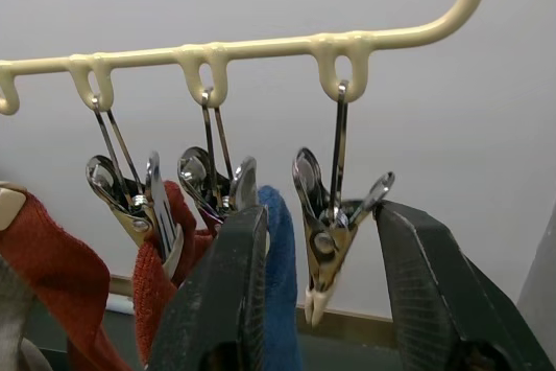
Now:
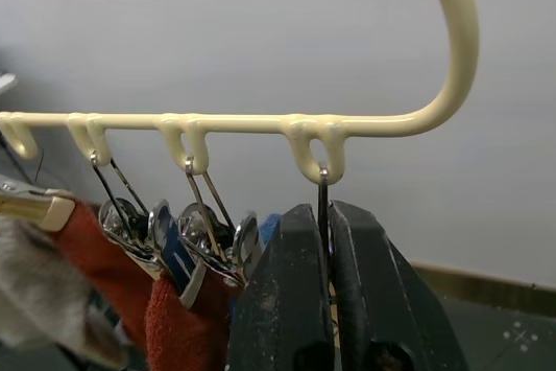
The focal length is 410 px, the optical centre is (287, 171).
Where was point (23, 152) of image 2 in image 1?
moved
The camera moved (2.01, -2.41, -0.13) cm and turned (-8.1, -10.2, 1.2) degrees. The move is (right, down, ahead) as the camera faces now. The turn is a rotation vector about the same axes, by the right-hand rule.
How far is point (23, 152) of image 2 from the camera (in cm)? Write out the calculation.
Same point in image 1: it moved, so can't triangulate
Depth by eye ~ 18.1 cm
